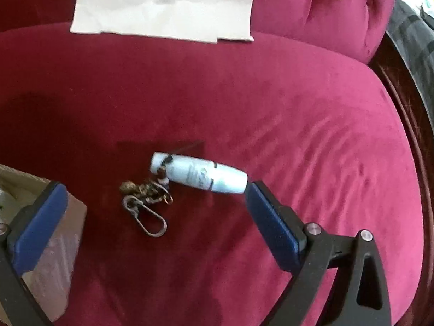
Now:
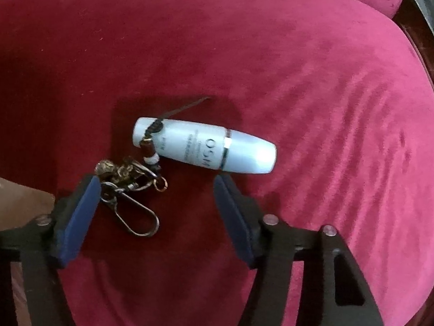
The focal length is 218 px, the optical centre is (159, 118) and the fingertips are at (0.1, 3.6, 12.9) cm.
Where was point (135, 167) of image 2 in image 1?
[152, 186]
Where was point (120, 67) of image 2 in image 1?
[135, 113]
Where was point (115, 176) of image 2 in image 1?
[136, 192]
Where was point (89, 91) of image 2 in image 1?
[110, 129]
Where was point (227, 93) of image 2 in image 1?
[216, 138]
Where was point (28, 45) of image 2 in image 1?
[52, 81]
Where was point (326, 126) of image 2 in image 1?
[289, 162]
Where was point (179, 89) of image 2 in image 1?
[181, 133]
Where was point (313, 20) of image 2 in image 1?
[289, 78]
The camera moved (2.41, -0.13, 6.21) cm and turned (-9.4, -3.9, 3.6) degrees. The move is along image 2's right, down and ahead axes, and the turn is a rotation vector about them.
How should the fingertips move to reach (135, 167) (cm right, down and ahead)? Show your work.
In image 1: (152, 186)
Lens distortion: small
Corrected for the turn = (152, 186) rotated by (9.4, 3.9, -3.6) degrees = (170, 148)
Shift in x = 170 - 135 = 35 px
Pixels from centre = 170 - 159 = 11 px
Depth = (focal length * move right - pixels from centre * move ahead) / shift = (218 * 2.41 - 11 * 6.21) / 35 = (525.38 - 68.31) / 35 = 457.07 / 35 = 13.1 cm
Right of the camera = (x - centre x) * depth / focal length = (135 - 159) * 13.1 / 218 = -1.4 cm
Down from the camera = (y - centre y) * depth / focal length = (167 - 118) * 13.1 / 218 = 2.9 cm
Offset = (right, down, depth) - fingertips = (-1.4, 2.9, 13.1) - (0.1, 3.6, 12.9) = (-1.5, -0.7, 0.2) cm
Would closing now pinch that exact spot? yes
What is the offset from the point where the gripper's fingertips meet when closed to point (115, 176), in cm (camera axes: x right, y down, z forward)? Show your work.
In image 1: (136, 192)
Lens distortion: small
Corrected for the turn = (136, 192) rotated by (9.4, 3.9, -3.6) degrees = (155, 154)
Shift in x = 155 - 115 = 40 px
Pixels from centre = 155 - 159 = -4 px
Depth = (focal length * move right - pixels from centre * move ahead) / shift = (218 * 2.41 - (-4) * 6.21) / 40 = (525.38 - (-24.84)) / 40 = 550.22 / 40 = 13.8 cm
Right of the camera = (x - centre x) * depth / focal length = (115 - 159) * 13.8 / 218 = -2.8 cm
Down from the camera = (y - centre y) * depth / focal length = (176 - 118) * 13.8 / 218 = 3.7 cm
Offset = (right, down, depth) - fingertips = (-2.8, 3.7, 13.8) - (0.1, 3.6, 12.9) = (-2.9, 0.1, 0.9) cm
Would closing now pinch that exact spot? maybe
